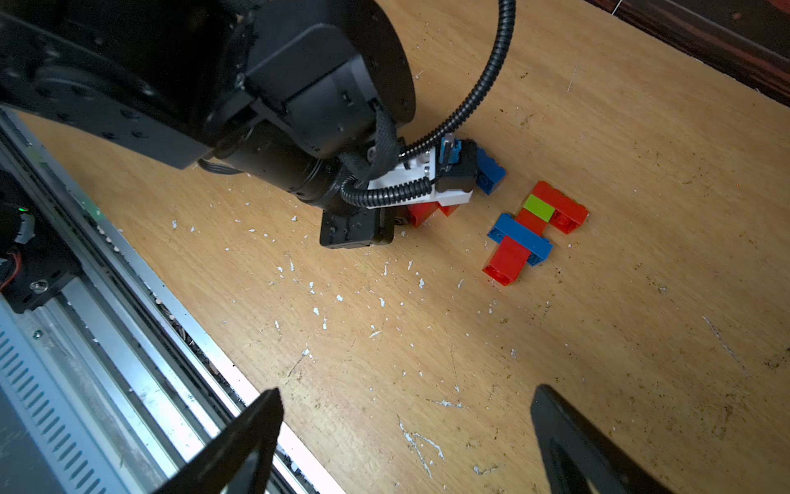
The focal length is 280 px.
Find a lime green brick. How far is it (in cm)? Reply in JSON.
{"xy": [538, 207], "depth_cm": 31.1}
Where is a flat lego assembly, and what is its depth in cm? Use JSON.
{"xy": [519, 237], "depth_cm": 30.1}
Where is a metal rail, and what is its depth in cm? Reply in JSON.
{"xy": [107, 342], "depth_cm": 31.2}
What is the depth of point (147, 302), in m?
0.34
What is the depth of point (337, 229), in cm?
24.9
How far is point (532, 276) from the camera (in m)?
0.32
